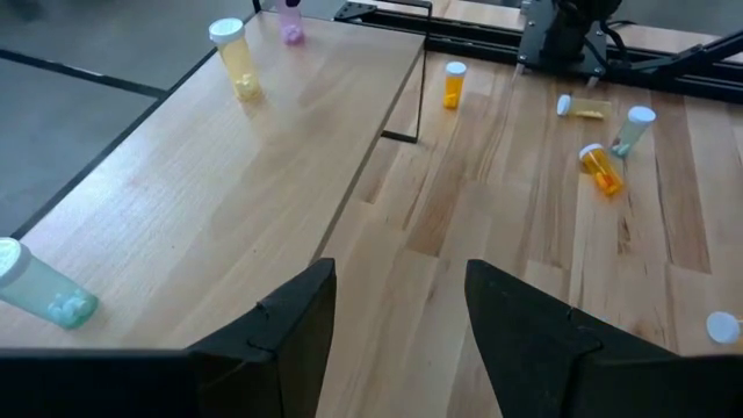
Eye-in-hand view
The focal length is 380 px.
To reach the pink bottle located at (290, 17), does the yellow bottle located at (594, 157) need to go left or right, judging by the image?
left
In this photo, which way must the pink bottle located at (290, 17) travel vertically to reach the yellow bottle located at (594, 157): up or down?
down
